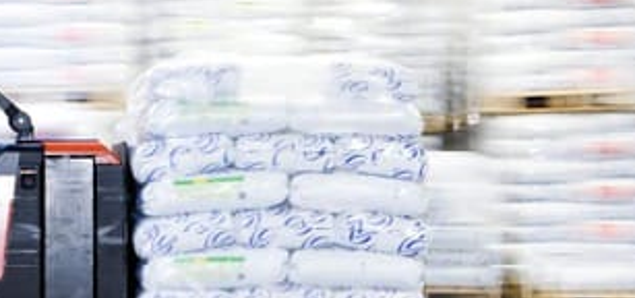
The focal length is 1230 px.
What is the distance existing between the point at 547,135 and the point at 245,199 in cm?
267

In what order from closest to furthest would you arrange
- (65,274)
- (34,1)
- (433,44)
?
(65,274)
(34,1)
(433,44)

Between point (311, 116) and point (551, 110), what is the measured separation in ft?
8.26

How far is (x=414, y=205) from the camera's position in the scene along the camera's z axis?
465 centimetres

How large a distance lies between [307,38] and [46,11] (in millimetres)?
1831

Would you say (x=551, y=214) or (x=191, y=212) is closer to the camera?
(x=191, y=212)

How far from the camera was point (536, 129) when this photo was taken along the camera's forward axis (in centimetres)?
669

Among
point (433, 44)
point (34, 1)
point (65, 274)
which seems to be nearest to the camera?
point (65, 274)

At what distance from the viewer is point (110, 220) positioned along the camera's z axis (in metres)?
4.34

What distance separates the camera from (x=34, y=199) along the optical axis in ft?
13.9

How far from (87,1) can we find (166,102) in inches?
78.4

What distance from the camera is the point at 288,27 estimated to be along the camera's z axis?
7112 mm

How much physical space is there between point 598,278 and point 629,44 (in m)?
1.28

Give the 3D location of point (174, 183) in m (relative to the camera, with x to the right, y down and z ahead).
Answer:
(-0.52, 0.12, 4.44)

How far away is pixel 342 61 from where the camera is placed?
4652 mm

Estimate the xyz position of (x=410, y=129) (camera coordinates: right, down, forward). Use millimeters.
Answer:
(351, -75, 4689)

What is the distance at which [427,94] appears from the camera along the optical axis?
7.72 metres

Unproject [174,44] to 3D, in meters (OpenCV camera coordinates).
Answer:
(-0.81, -0.60, 6.95)

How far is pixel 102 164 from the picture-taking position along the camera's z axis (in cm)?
436

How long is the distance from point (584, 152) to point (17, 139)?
340 cm

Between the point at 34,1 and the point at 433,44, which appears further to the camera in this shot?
the point at 433,44

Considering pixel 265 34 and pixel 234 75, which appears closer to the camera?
pixel 234 75

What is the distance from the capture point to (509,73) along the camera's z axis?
6764 mm
